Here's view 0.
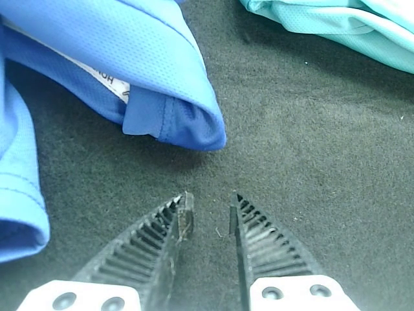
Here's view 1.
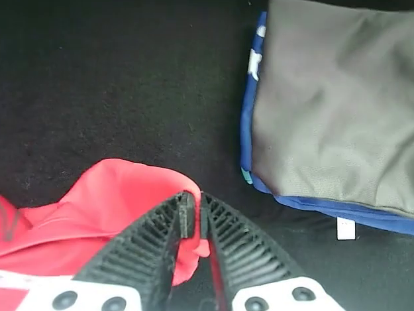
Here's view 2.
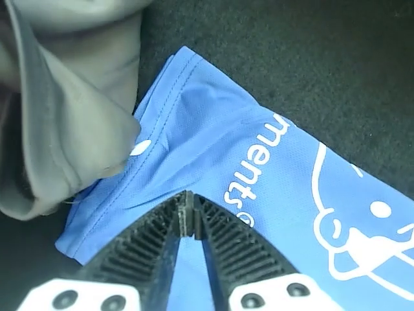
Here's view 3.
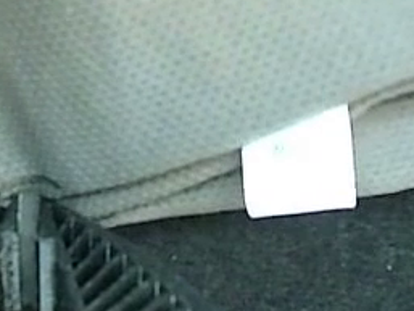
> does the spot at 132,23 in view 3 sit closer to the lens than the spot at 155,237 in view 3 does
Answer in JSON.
{"estimate": true}
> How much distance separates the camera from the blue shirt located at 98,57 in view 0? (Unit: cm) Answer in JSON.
{"estimate_cm": 10.7}
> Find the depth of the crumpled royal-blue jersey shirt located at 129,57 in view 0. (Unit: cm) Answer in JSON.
{"estimate_cm": 10.7}
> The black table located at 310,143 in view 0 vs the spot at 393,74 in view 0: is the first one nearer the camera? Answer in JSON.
{"estimate": true}
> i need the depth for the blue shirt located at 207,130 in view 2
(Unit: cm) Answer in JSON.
{"estimate_cm": 20.8}
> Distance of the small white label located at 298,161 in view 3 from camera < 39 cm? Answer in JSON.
{"estimate": true}
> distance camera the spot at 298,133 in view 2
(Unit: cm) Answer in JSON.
{"estimate_cm": 19.9}
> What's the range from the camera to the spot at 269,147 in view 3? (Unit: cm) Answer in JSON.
{"estimate_cm": 15.8}
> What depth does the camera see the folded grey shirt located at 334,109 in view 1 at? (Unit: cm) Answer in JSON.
{"estimate_cm": 22.3}
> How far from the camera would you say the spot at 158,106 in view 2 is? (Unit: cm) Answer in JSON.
{"estimate_cm": 21.4}
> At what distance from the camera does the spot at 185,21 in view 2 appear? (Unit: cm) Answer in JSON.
{"estimate_cm": 21.6}
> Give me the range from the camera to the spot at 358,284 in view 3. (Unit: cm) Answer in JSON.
{"estimate_cm": 17.0}
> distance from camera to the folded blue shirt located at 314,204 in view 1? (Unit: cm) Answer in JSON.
{"estimate_cm": 22.1}
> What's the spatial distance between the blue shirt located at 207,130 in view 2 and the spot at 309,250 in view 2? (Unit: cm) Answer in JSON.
{"estimate_cm": 10.7}
